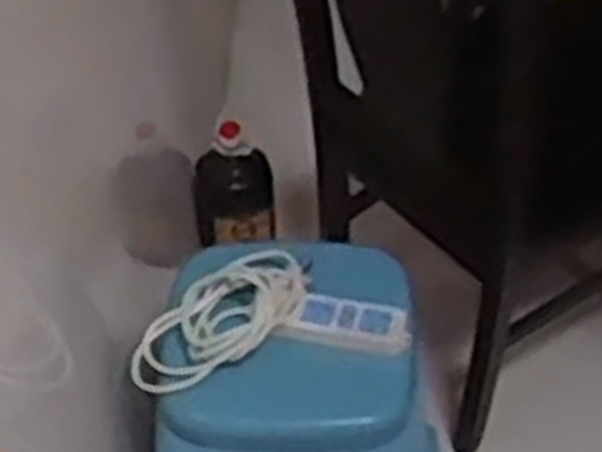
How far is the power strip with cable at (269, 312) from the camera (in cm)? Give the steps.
Endpoints: (129, 365), (409, 314)
Real size ≈ 32.3 cm
Apparent size = √((409 − 129)² + (365 − 314)²) = 285 px
Focal length ≈ 1230 px
Distance from the camera = focal length × real size / apparent size = 1230 × 32.3 / 285 = 139.4 cm
